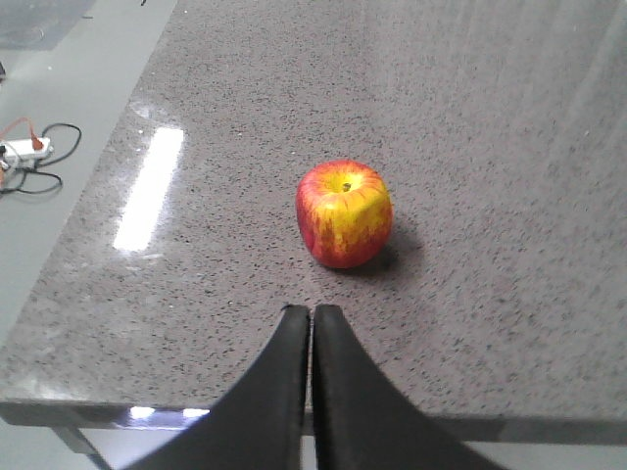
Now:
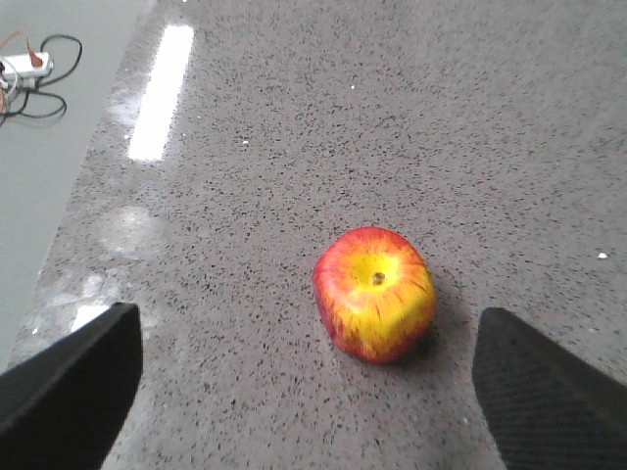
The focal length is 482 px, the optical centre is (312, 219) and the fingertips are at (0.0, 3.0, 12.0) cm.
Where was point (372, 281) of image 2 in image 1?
[341, 189]
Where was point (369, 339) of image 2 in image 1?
[340, 228]
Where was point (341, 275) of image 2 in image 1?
[317, 186]
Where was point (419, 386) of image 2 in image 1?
[383, 288]
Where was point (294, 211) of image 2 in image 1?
[280, 178]
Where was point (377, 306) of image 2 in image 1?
[345, 201]
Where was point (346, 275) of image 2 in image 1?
[321, 186]
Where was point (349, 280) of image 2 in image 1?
[323, 189]
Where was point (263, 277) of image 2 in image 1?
[254, 221]
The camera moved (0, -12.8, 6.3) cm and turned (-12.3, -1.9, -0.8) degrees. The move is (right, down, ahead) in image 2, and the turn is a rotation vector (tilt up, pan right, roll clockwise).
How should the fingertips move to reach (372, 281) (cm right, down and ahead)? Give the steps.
Match in image 1: (341, 189)
Lens distortion: small
Without the rotation = (341, 189) rotated by (12.3, 1.9, 0.8) degrees = (360, 82)
Parallax in y = 82 − 281 = -199 px
Pixels from centre = 82 − 219 = -137 px
Depth = (focal length × move down − pixels from centre × move ahead) / parallax = (482 × (-12.8) − (-137) × 6.3) / (-199) = (-6169.6 − (-863.1)) / (-199) = -5306.5 / (-199) = 26.7 cm
Right of the camera = (x − centre x) × depth / focal length = (372 − 312) × 26.7 / 482 = 3.3 cm
Down from the camera = (y − centre y) × depth / focal length = (281 − 219) × 26.7 / 482 = 3.4 cm
Offset = (right, down, depth) − fingertips = (3.3, 3.4, 26.7) − (0.0, 3.0, 12.0) = (3.3, 0.4, 14.7) cm
Would the fingertips close on that exact spot? no
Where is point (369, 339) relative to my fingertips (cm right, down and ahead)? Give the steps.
Match in image 1: (340, 228)
Lens distortion: small
Without the rotation = (340, 228) rotated by (12.3, 1.9, 0.8) degrees = (357, 124)
Parallax in y = 124 − 339 = -215 px
Pixels from centre = 124 − 219 = -95 px
Depth = (focal length × move down − pixels from centre × move ahead) / parallax = (482 × (-12.8) − (-95) × 6.3) / (-215) = (-6169.6 − (-598.5)) / (-215) = -5571.1 / (-215) = 25.9 cm
Right of the camera = (x − centre x) × depth / focal length = (369 − 312) × 25.9 / 482 = 3.1 cm
Down from the camera = (y − centre y) × depth / focal length = (339 − 219) × 25.9 / 482 = 6.4 cm
Offset = (right, down, depth) − fingertips = (3.1, 6.4, 25.9) − (0.0, 3.0, 12.0) = (3.1, 3.4, 13.9) cm
Would the fingertips close on that exact spot? no
